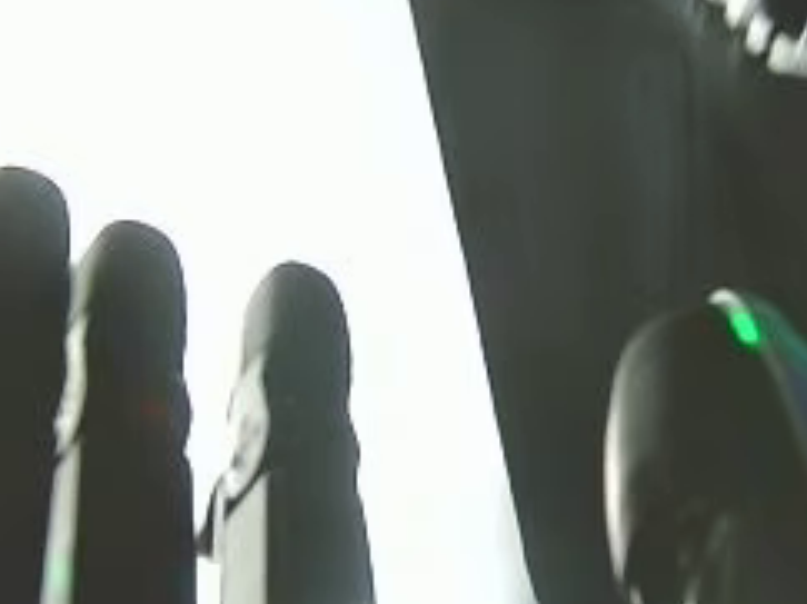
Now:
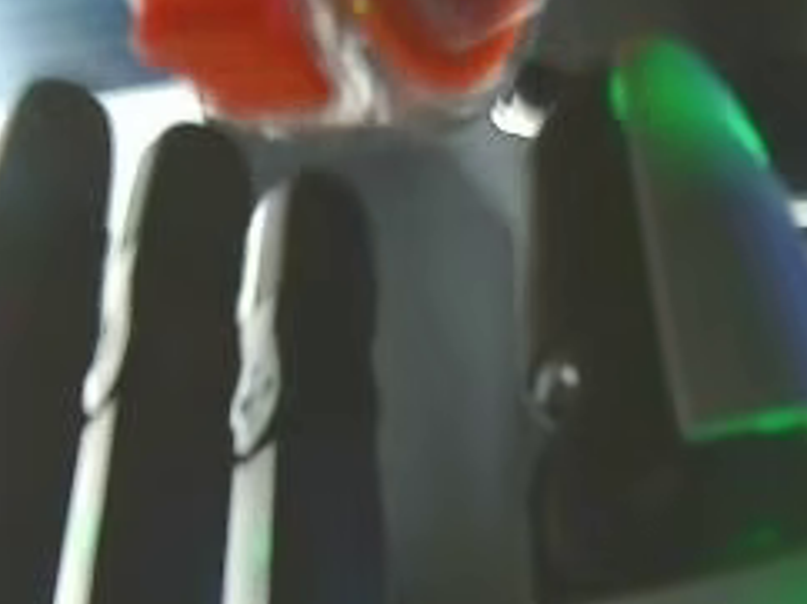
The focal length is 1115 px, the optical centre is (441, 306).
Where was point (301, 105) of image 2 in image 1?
out of view
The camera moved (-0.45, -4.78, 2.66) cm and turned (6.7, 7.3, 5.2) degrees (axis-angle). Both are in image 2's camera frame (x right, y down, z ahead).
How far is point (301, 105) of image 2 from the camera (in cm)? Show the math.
In image 1: out of view, so can't triangulate
Estimated depth ≈ 16.9 cm
